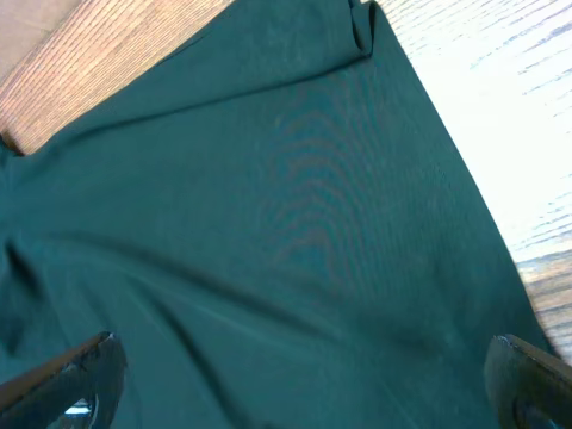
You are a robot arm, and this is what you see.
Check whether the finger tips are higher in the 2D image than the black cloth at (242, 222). No.
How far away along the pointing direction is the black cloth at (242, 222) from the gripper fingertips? Depth-wise, along the approach, the black cloth at (242, 222) lies in front of the fingers by 7.8 in.
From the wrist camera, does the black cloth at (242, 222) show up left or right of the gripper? Horizontally, the black cloth at (242, 222) is offset from the gripper to the left.
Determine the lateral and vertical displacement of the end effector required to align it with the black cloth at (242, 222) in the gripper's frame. The alignment correction needed for the black cloth at (242, 222) in the end effector's frame is 1.9 in left and 2.4 in down.
